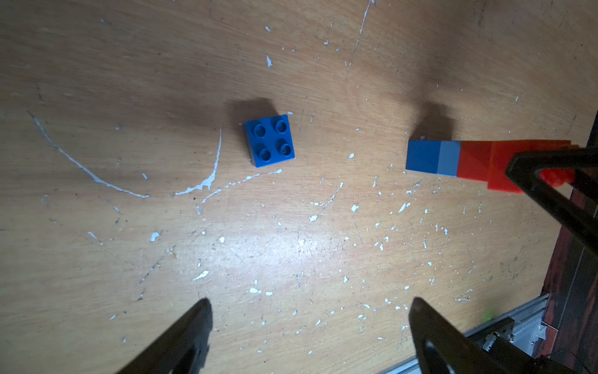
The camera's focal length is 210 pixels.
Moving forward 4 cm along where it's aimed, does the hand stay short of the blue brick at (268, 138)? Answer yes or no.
Yes.

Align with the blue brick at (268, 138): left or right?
left

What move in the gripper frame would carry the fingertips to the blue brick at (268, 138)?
2.7 cm to the left, 5.0 cm up and 9.2 cm forward.

